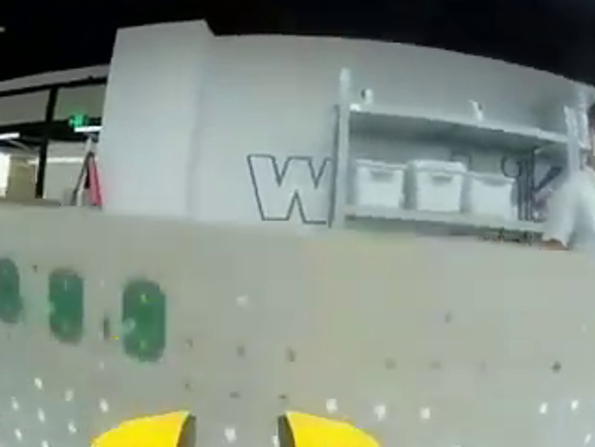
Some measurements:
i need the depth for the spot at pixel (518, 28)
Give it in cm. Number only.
237.6
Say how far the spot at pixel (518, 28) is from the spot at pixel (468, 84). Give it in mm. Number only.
659
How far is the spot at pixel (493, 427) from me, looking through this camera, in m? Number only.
0.178
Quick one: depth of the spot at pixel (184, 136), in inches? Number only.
102.0
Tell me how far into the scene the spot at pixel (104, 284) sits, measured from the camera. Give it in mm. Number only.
190
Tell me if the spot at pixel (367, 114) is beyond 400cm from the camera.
No
